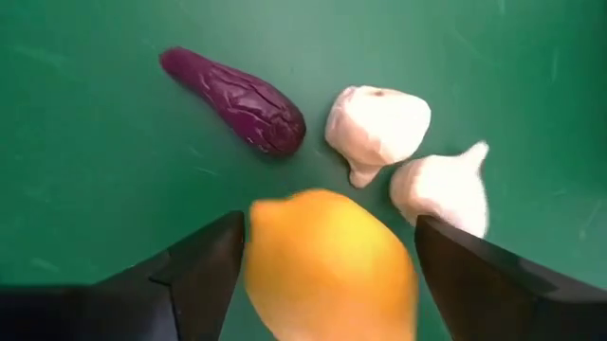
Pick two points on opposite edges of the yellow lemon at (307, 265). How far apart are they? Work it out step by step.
Physical size ≈ 5.2 cm
Endpoints: (245, 265), (412, 265)
Size in the image = 412 - 245 = 167 px
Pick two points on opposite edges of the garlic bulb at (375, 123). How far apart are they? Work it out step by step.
Physical size ≈ 3.2 cm
Endpoints: (337, 149), (416, 96)
Size in the image = sqrt((416 - 337)^2 + (149 - 96)^2) = 95 px
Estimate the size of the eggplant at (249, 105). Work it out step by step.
Physical size ≈ 5.5 cm
Endpoints: (176, 47), (299, 145)
Size in the image = sqrt((299 - 176)^2 + (145 - 47)^2) = 157 px
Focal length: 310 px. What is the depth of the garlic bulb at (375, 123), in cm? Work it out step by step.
Distance from the camera = focal length * physical size / size in the image = 310 * 3.2 / 95 = 10.4 cm
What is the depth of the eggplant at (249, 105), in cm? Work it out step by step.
Distance from the camera = focal length * physical size / size in the image = 310 * 5.5 / 157 = 10.9 cm
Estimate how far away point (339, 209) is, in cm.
9.4
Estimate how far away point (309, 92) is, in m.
0.12
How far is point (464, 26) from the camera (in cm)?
12.3
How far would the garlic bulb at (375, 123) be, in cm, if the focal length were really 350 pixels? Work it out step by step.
Distance from the camera = focal length * physical size / size in the image = 350 * 3.2 / 95 = 11.8 cm
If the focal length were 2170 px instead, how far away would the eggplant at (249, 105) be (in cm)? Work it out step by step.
Distance from the camera = focal length * physical size / size in the image = 2170 * 5.5 / 157 = 76.0 cm
